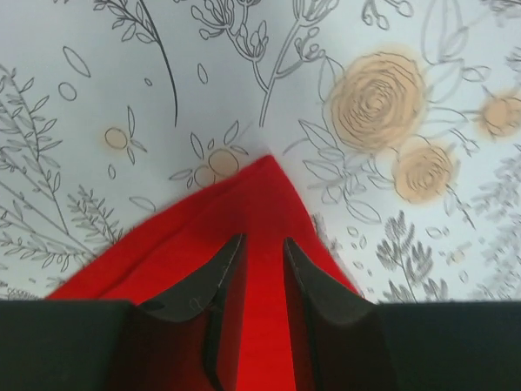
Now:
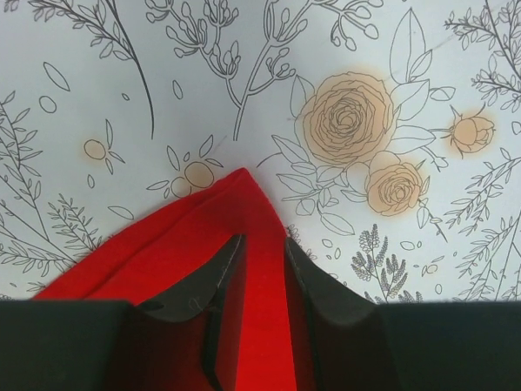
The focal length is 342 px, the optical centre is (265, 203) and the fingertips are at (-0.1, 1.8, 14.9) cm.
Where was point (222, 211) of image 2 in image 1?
[247, 200]
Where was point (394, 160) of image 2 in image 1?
[424, 145]
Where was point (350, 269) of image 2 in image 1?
[375, 258]
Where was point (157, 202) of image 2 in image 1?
[180, 192]
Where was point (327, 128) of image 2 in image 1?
[356, 112]
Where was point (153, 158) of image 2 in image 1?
[176, 147]
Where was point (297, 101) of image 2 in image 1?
[326, 84]
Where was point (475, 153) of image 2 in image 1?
[506, 136]
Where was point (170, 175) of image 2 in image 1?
[194, 164]
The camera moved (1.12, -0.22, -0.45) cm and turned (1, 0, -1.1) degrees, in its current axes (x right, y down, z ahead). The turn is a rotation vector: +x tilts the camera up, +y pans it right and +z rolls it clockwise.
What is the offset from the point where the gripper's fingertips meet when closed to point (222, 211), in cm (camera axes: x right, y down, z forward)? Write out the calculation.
Match in image 1: (247, 200)
Lens distortion: small
Corrected for the turn = (247, 200) rotated by (-1, 0, 1.1) degrees = (247, 206)
Disparity in x = 247 - 222 = 25 px
Pixels from centre = 247 - 265 = -18 px
Depth = (focal length · move right - pixels from centre · move ahead) / disparity = (342 · 1.12 - (-18) · (-0.45)) / 25 = (383.04 - 8.1) / 25 = 374.94 / 25 = 15.0 cm
Right of the camera = (x - centre x) · depth / focal length = (222 - 265) · 15.0 / 342 = -1.9 cm
Down from the camera = (y - centre y) · depth / focal length = (211 - 203) · 15.0 / 342 = 0.4 cm
Offset = (right, down, depth) - fingertips = (-1.9, 0.4, 15.0) - (-0.1, 1.8, 14.9) = (-1.8, -1.4, 0.1) cm
Between the fingers? maybe
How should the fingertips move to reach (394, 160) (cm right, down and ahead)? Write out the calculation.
Match in image 1: (424, 145)
Lens distortion: small
Corrected for the turn = (424, 145) rotated by (-1, 0, 1.1) degrees = (425, 154)
Disparity in x = 425 - 394 = 31 px
Pixels from centre = 425 - 265 = 160 px
Depth = (focal length · move right - pixels from centre · move ahead) / disparity = (342 · 1.12 - 160 · (-0.45)) / 31 = (383.04 - (-72)) / 31 = 455.04 / 31 = 14.7 cm
Right of the camera = (x - centre x) · depth / focal length = (394 - 265) · 14.7 / 342 = 5.5 cm
Down from the camera = (y - centre y) · depth / focal length = (160 - 203) · 14.7 / 342 = -1.8 cm
Offset = (right, down, depth) - fingertips = (5.5, -1.8, 14.7) - (-0.1, 1.8, 14.9) = (5.6, -3.6, -0.2) cm
Between the fingers? no
